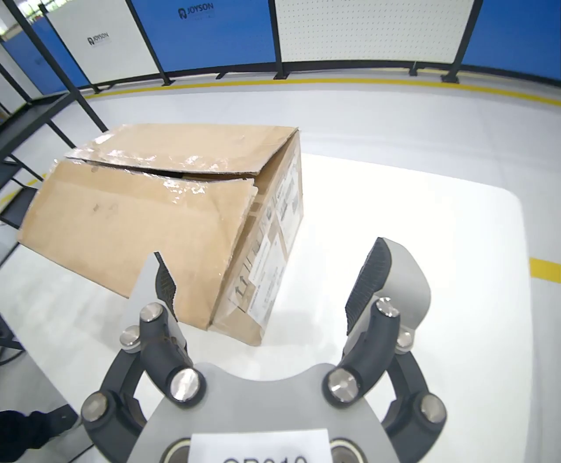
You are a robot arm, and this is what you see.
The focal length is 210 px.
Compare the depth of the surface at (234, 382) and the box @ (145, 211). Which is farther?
box @ (145, 211)
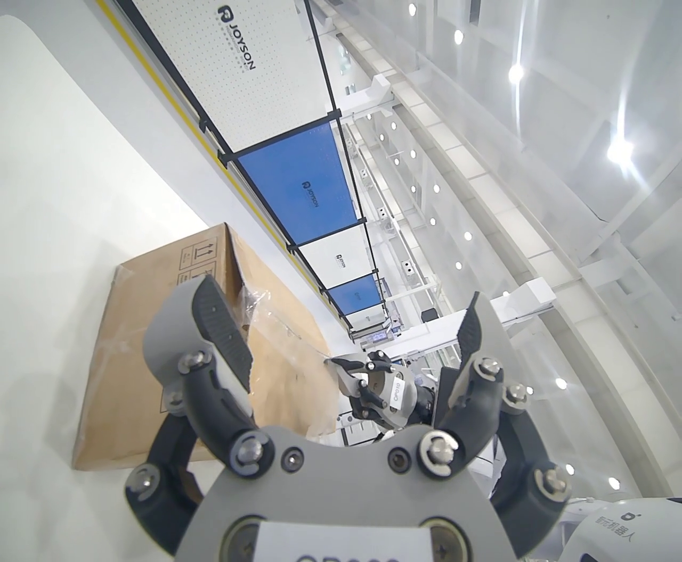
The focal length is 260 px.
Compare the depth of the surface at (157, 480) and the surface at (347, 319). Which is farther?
surface at (347, 319)
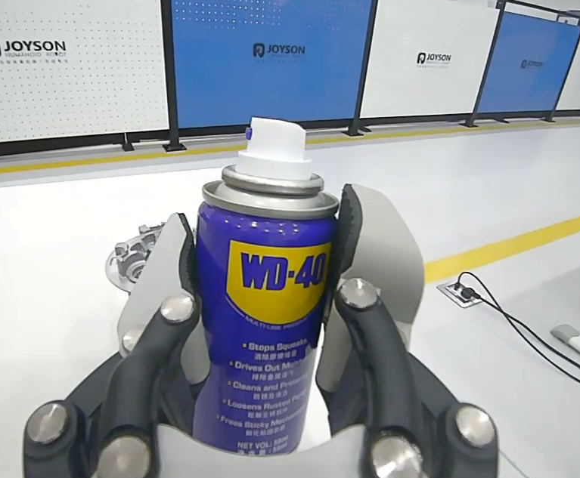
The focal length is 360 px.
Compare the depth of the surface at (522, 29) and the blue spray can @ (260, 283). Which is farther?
surface at (522, 29)
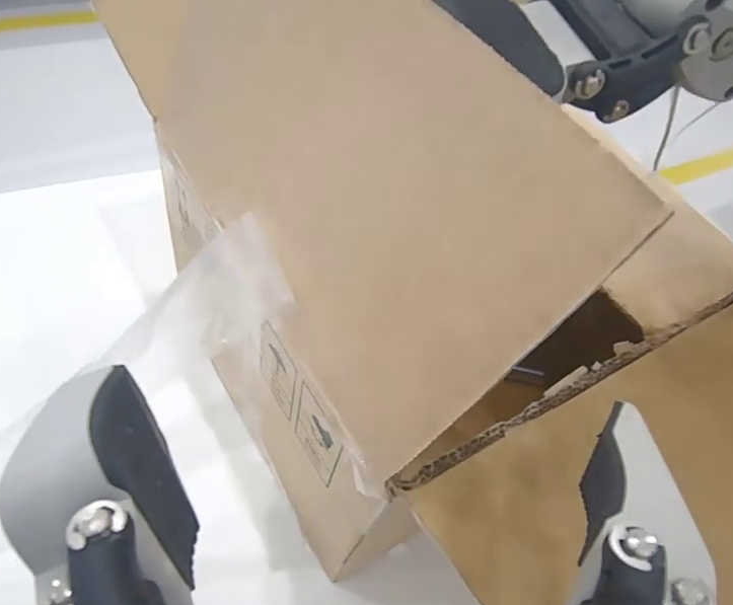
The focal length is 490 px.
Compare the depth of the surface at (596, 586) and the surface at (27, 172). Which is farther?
surface at (27, 172)
